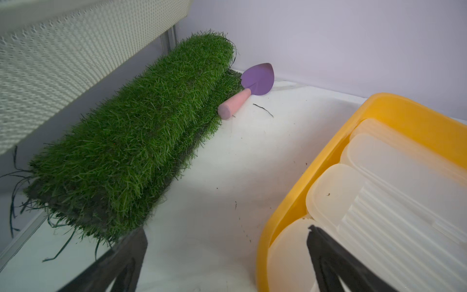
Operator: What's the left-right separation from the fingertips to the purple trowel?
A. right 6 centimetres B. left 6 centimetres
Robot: A
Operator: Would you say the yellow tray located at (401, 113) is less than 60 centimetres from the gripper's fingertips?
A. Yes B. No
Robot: A
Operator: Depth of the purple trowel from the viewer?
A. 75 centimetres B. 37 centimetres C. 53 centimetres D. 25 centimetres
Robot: B
